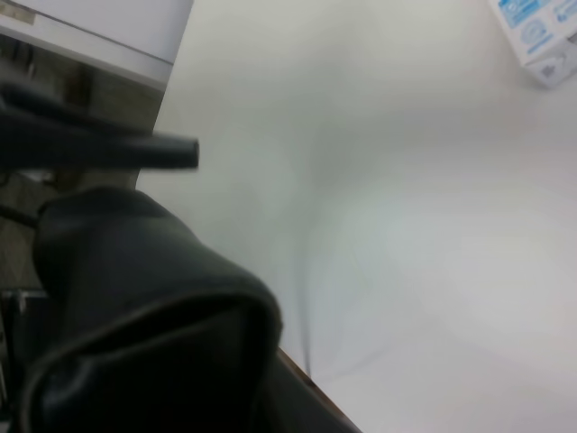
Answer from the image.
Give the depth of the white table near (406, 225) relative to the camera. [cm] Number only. 38.0
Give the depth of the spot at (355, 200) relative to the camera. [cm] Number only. 42.4
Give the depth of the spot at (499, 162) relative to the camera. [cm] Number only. 33.0
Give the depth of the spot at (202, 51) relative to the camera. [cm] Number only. 66.9
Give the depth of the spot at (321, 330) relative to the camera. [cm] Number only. 43.3
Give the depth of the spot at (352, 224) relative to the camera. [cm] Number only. 42.4
